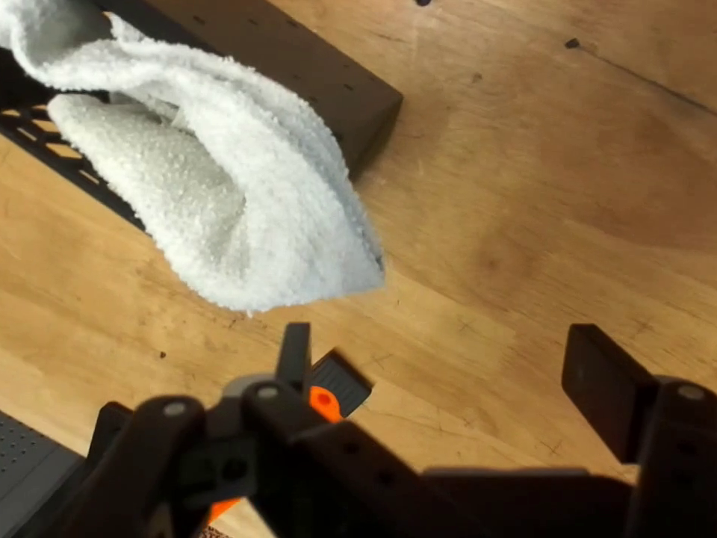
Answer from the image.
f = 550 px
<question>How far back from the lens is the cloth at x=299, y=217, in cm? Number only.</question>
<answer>17.3</answer>
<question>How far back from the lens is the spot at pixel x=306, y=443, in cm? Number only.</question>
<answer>9.3</answer>
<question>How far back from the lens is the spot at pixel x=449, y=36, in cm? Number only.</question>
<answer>28.6</answer>
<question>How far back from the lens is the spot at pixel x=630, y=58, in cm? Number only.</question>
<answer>27.3</answer>
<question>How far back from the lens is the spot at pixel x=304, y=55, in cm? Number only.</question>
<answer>26.1</answer>
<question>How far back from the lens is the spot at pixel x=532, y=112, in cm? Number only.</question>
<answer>29.1</answer>
